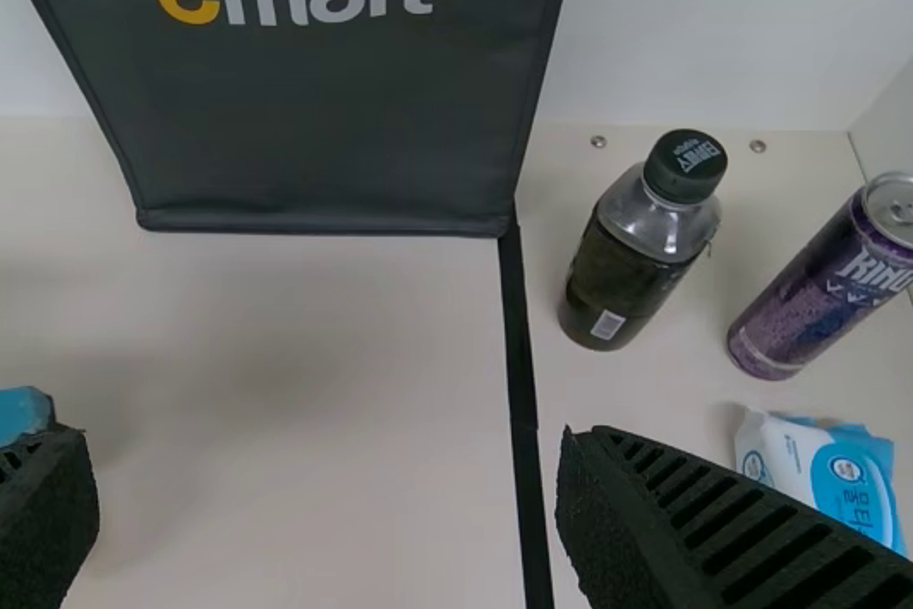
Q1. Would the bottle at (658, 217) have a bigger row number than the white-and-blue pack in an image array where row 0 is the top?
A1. no

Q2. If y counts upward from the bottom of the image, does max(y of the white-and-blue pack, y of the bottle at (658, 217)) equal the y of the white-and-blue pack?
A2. no

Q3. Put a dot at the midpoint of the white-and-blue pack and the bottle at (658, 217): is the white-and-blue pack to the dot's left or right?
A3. right

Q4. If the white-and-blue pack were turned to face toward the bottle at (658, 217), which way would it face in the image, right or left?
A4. left

